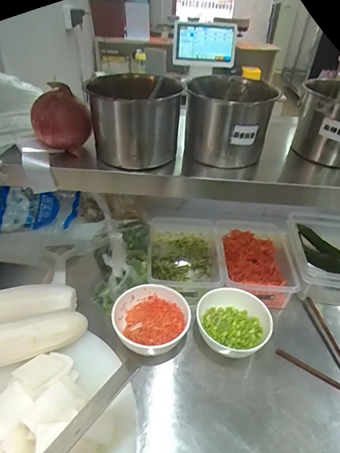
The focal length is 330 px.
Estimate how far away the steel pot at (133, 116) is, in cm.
54.4
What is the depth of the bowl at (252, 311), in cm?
62.1
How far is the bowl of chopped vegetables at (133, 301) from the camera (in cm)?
61.5
